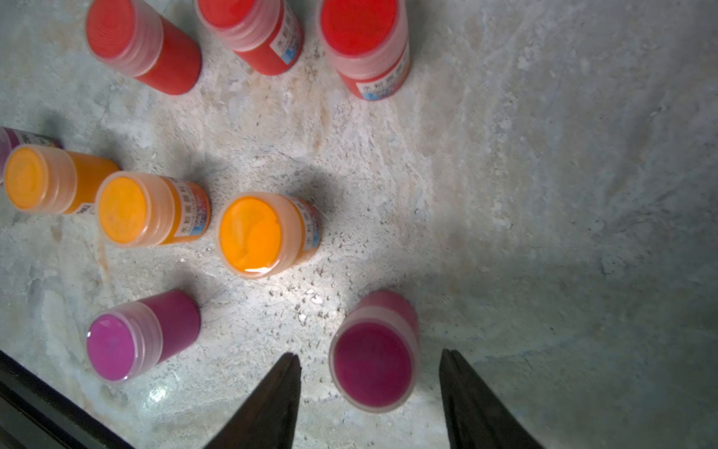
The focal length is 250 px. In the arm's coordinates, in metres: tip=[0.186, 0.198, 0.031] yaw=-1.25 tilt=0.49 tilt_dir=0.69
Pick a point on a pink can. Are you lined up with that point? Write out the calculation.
Pink can: at (372, 364)
Spot straight below the gripper: (365, 365)
Gap right in the image ~ 0.004 m
Gap up in the image ~ 0.005 m
Image right, in the arm's axes = (cos(yaw), sin(yaw)) = (cos(-1.25), sin(-1.25)) = (0.315, -0.949)
Image up, in the arm's axes = (-sin(yaw), cos(yaw)) = (0.949, 0.315)
Move = gap right * image right + gap up * image up = 0.004 * (0.315, -0.949) + 0.005 * (0.949, 0.315) = (0.006, -0.002) m
New position = tip + move = (0.186, 0.198) + (0.006, -0.002) = (0.192, 0.196) m
Length of the move = sqrt(0.006**2 + (-0.002)**2) = 0.006 m
Lined up (within 0.02 m)? 0.006 < 0.02, so yes
